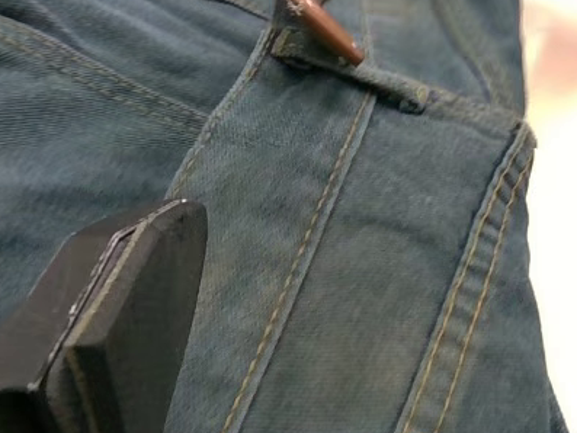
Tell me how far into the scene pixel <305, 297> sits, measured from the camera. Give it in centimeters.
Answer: 16 centimeters
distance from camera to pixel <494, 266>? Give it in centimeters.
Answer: 17 centimeters
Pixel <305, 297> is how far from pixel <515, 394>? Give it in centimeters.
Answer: 6 centimeters
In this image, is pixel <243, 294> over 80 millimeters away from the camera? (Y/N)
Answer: Y
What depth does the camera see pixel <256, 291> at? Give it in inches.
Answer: 6 inches
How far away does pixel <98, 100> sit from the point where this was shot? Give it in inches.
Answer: 8 inches
